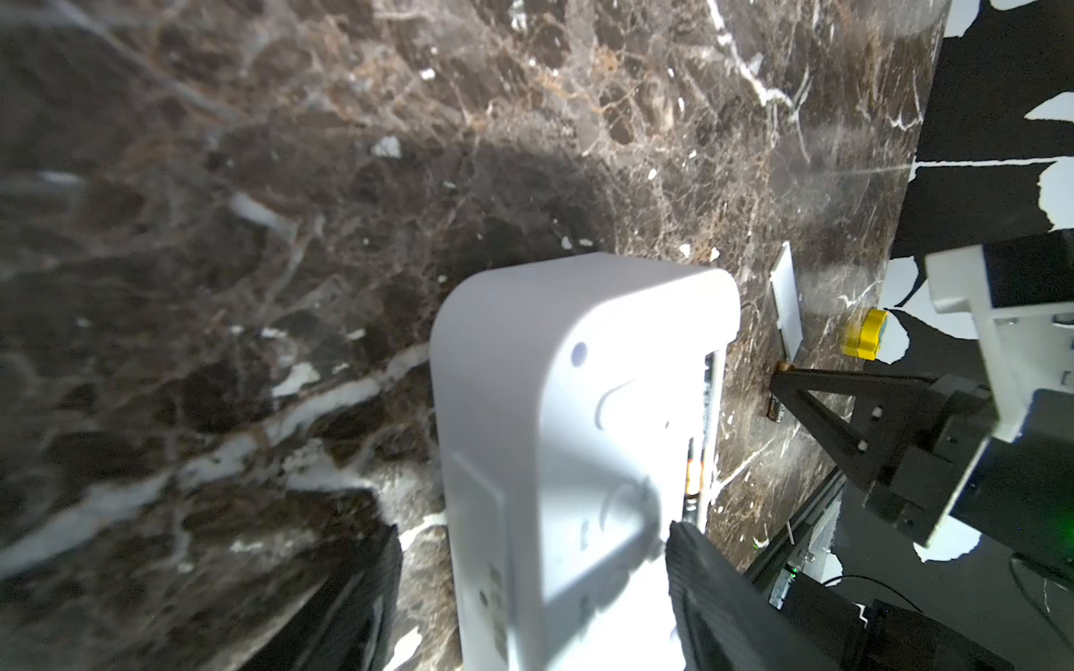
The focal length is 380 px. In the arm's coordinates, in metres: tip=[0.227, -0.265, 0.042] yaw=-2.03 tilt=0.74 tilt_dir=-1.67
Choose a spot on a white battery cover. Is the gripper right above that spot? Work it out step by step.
White battery cover: at (787, 303)
Going straight down, the gripper lands at: (527, 539)
Gap right in the picture ≈ 0.251 m
Gap up in the picture ≈ 0.025 m
Picture right, in the arm's axes = (cos(yaw), sin(yaw)) = (cos(-2.03), sin(-2.03)) = (-0.443, -0.896)
Picture up, in the arm's axes = (-sin(yaw), cos(yaw)) = (0.896, -0.443)
Move = gap right · picture right + gap up · picture up = 0.251 · (-0.443, -0.896) + 0.025 · (0.896, -0.443) = (-0.089, -0.236) m
New position = tip + move = (0.227, -0.265) + (-0.089, -0.236) = (0.138, -0.501) m
Distance to move = √((-0.089)² + (-0.236)²) = 0.252 m
Lined up (within 0.02 m)? 0.252 ≥ 0.02, so no
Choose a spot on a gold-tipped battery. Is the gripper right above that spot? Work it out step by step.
Gold-tipped battery: at (776, 401)
Going straight down, the gripper lands at: (527, 539)
Gap right in the picture ≈ 0.266 m
Gap up in the picture ≈ -0.048 m (as if seen from straight overhead; perspective puts the point's pixel above the landing spot)
Picture right, in the arm's axes = (cos(yaw), sin(yaw)) = (cos(-2.03), sin(-2.03)) = (-0.443, -0.896)
Picture up, in the arm's axes = (-sin(yaw), cos(yaw)) = (0.896, -0.443)
Move = gap right · picture right + gap up · picture up = 0.266 · (-0.443, -0.896) + (-0.048) · (0.896, -0.443) = (-0.161, -0.217) m
New position = tip + move = (0.227, -0.265) + (-0.161, -0.217) = (0.066, -0.482) m
Distance to move = √((-0.161)² + (-0.217)²) = 0.270 m
Lined up (within 0.02 m)? 0.270 ≥ 0.02, so no
